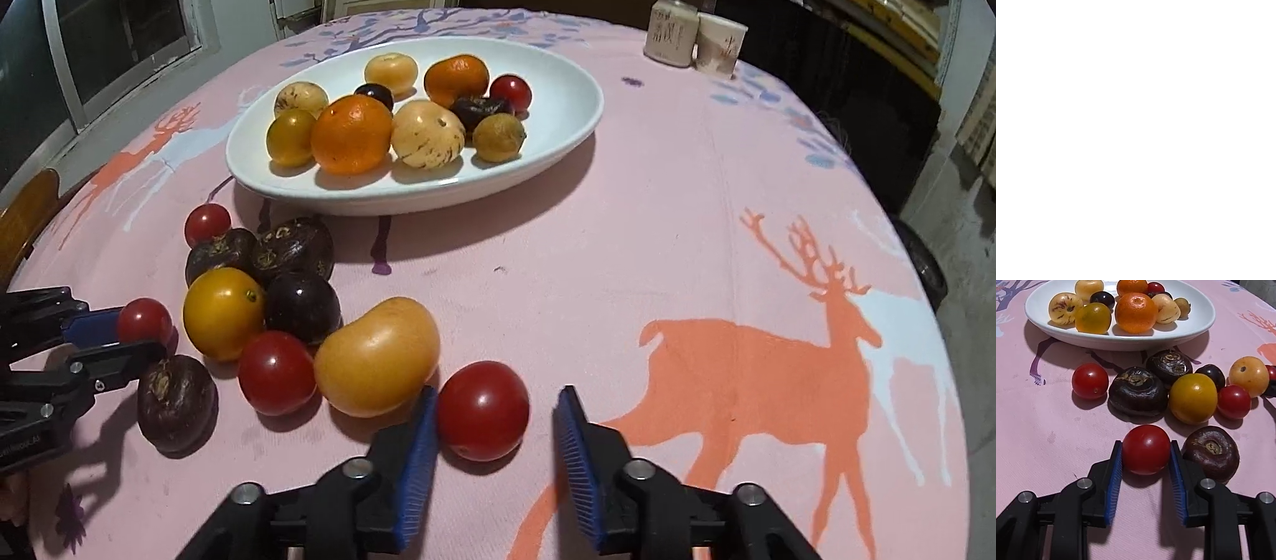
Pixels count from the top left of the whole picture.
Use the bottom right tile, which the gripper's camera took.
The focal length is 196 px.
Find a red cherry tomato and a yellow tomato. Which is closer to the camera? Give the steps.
Red cherry tomato: pixel (1145, 449), depth: about 10.4 cm
Yellow tomato: pixel (1193, 398), depth: about 13.1 cm
Compare the depths: 10.4 < 13.1
Answer: red cherry tomato
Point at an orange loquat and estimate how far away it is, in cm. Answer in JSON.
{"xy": [1249, 376], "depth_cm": 16.3}
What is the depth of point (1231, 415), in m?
0.150
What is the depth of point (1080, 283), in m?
0.236
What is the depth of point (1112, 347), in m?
0.171
